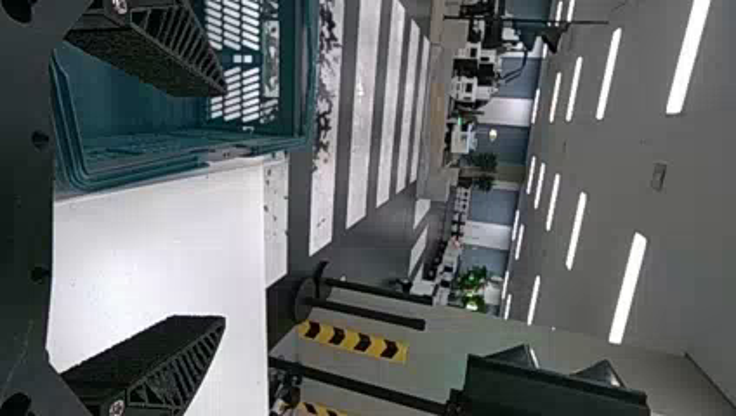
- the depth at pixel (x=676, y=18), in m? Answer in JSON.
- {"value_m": 3.672}
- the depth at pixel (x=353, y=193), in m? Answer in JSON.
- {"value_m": 3.458}
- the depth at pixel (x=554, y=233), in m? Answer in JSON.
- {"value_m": 7.619}
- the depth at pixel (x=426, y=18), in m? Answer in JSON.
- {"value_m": 5.469}
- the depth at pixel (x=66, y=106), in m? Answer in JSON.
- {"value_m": 0.193}
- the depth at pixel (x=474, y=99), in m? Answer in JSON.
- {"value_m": 9.051}
